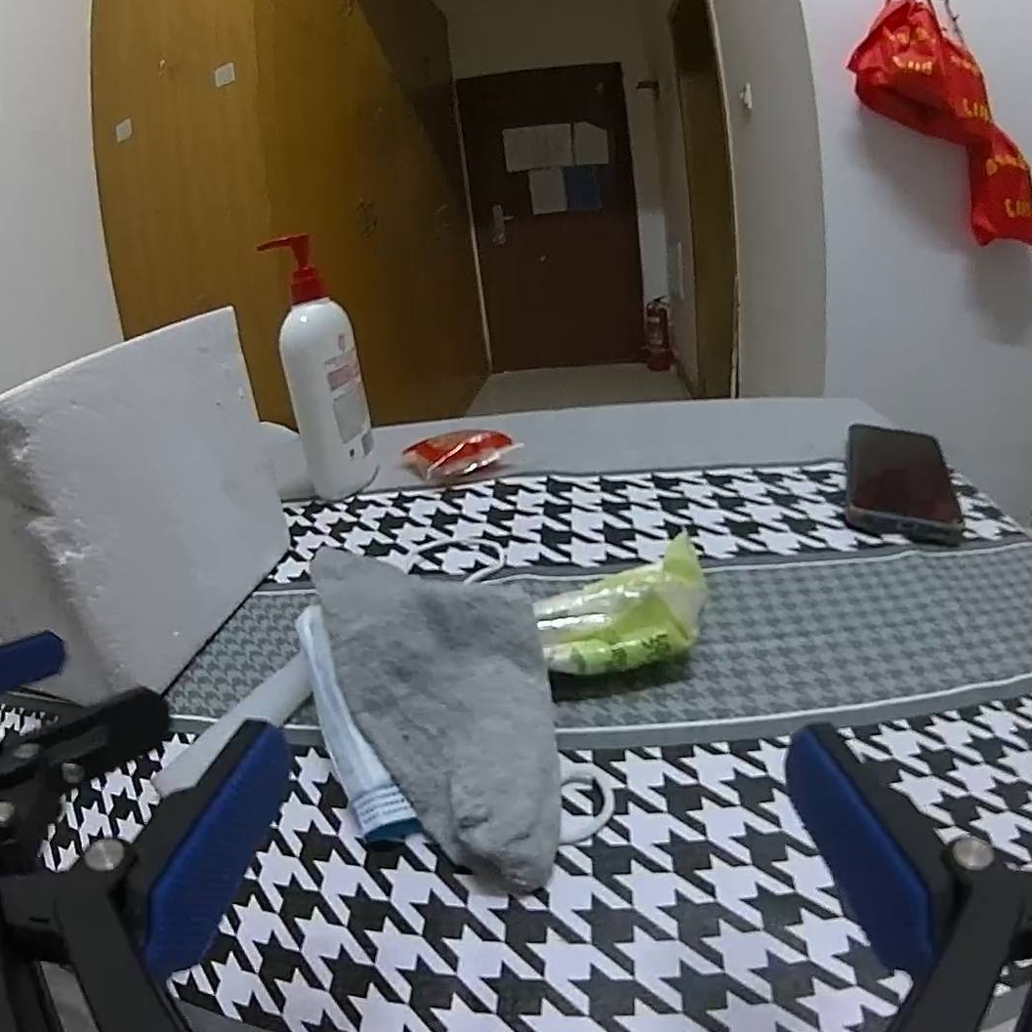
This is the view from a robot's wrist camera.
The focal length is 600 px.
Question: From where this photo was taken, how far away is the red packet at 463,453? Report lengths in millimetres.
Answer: 420mm

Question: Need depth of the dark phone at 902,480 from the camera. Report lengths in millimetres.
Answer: 335mm

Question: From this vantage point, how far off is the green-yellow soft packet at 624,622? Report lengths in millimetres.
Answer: 226mm

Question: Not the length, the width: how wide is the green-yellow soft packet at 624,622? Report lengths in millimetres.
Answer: 39mm

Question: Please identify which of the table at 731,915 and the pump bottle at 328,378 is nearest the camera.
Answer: The table

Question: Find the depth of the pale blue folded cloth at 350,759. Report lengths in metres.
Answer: 0.182m

